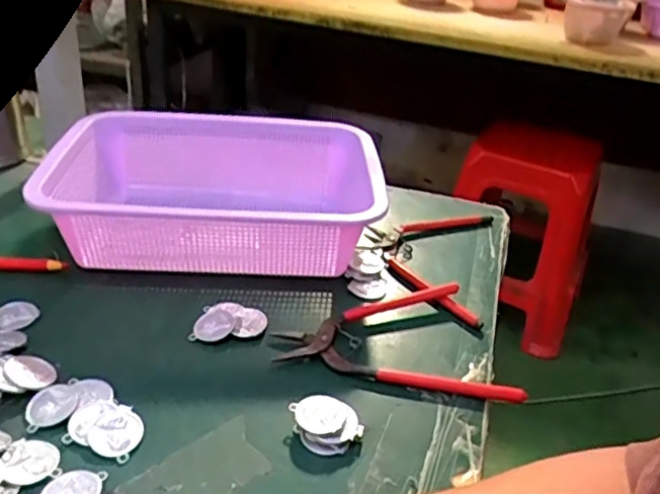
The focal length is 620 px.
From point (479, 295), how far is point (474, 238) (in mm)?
96

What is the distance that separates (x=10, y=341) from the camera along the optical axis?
408 millimetres

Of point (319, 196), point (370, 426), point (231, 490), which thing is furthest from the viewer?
point (319, 196)

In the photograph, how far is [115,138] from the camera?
22.44 inches

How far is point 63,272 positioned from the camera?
48.1 centimetres

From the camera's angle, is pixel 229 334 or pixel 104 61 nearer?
pixel 229 334

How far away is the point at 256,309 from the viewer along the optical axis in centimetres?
45.3

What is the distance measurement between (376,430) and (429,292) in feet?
0.456

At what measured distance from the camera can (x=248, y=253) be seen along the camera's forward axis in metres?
0.477

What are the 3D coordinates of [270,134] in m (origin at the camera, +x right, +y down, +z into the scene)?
(-0.056, -0.106, 0.587)

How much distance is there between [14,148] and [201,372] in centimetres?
36.6

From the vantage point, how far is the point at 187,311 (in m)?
0.456

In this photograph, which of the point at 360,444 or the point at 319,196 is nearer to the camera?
the point at 360,444

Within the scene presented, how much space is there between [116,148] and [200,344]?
0.242 m

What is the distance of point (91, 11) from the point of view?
5.457 feet

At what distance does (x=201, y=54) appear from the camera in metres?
1.838

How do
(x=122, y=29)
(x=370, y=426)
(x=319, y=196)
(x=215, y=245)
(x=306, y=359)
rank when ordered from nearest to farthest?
(x=370, y=426), (x=306, y=359), (x=215, y=245), (x=319, y=196), (x=122, y=29)

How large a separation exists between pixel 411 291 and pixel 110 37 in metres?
1.485

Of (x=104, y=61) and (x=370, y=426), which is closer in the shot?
(x=370, y=426)

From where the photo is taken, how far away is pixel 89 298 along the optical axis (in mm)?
463

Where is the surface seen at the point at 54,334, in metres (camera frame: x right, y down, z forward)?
(-0.189, 0.060, 0.425)

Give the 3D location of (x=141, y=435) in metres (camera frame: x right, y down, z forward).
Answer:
(-0.108, 0.108, 0.356)

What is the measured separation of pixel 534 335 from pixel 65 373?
1413 millimetres
